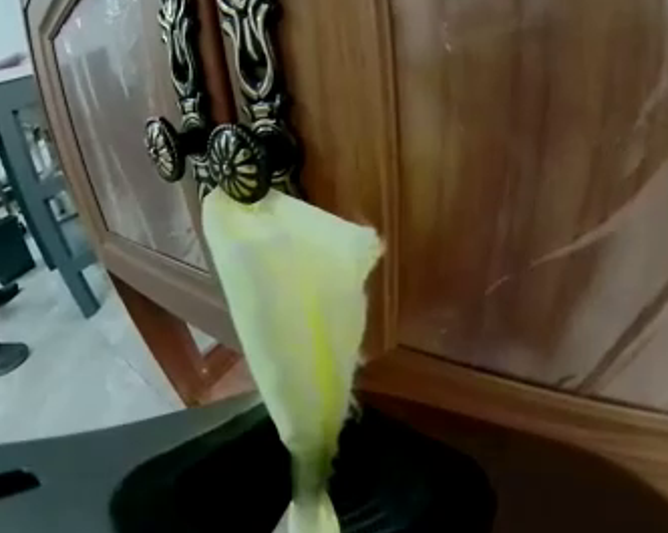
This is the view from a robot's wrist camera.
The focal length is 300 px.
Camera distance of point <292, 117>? Looks like 0.078 metres.
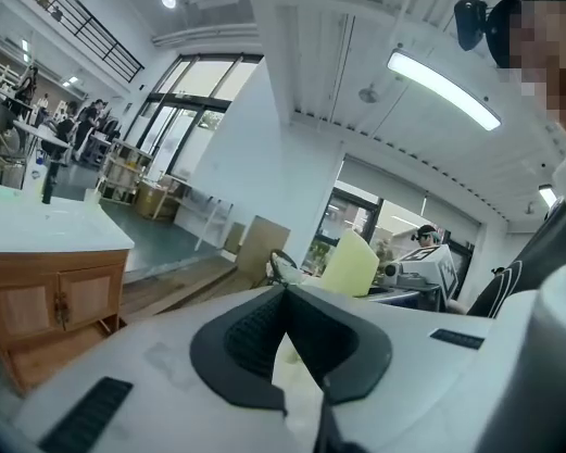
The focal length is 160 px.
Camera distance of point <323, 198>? Looks like 2.477 metres.
